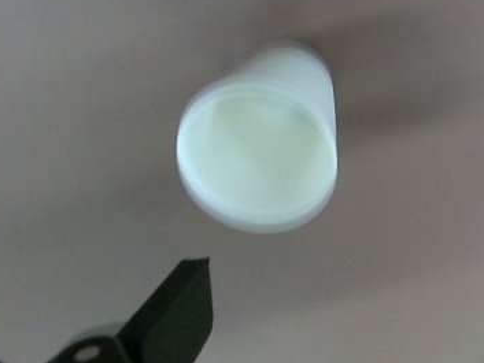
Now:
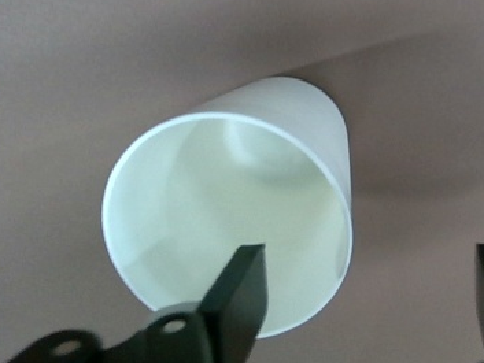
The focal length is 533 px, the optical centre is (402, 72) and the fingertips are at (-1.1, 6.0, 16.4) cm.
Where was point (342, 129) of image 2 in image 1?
[328, 84]
